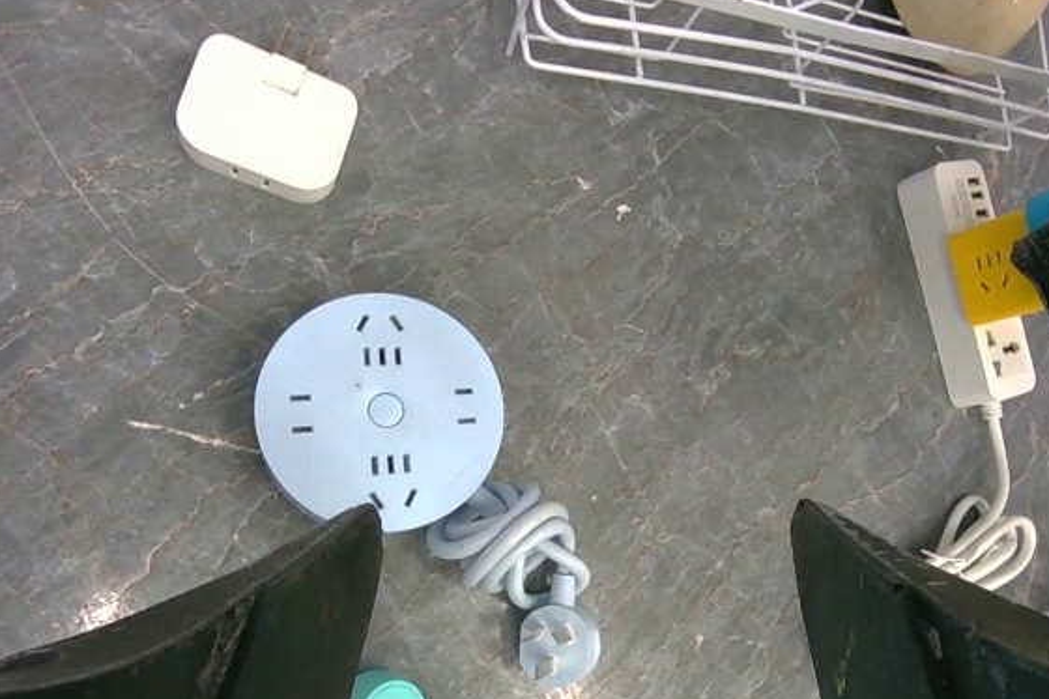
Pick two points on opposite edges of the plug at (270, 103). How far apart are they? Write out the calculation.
True size ~ 5.8 cm
Edges: (241, 182), (288, 58)
Apparent size = sqrt((288 - 241)**2 + (182 - 58)**2) = 133 px
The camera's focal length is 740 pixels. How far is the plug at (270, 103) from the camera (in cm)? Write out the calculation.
Depth = focal length * true size / apparent size = 740 * 5.8 / 133 = 32.3 cm
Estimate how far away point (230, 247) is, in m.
0.31
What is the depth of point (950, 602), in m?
0.09
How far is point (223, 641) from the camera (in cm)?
8.5
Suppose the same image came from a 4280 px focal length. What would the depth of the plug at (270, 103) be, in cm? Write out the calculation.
Depth = focal length * true size / apparent size = 4280 * 5.8 / 133 = 186.6 cm
